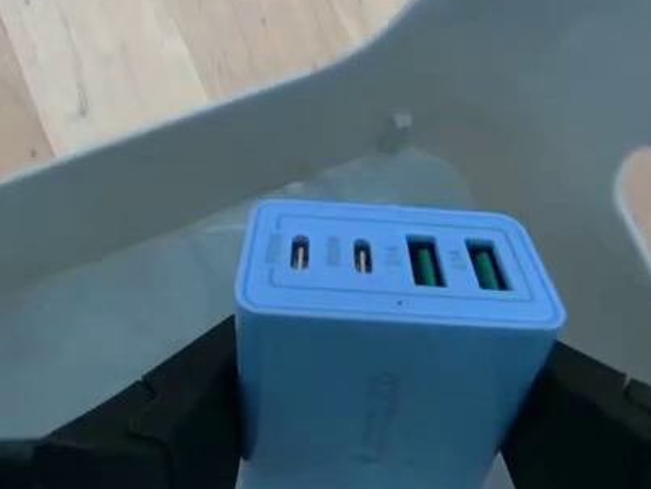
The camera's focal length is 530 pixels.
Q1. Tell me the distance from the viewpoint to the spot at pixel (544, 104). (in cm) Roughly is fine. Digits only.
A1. 11

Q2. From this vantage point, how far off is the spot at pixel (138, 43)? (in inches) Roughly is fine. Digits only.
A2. 6

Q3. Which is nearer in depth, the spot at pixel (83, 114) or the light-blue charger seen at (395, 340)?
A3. light-blue charger seen at (395, 340)

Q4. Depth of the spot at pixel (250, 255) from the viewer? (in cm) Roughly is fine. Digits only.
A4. 8

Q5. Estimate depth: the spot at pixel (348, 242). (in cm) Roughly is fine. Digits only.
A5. 8

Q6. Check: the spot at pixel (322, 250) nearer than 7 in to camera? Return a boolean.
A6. true

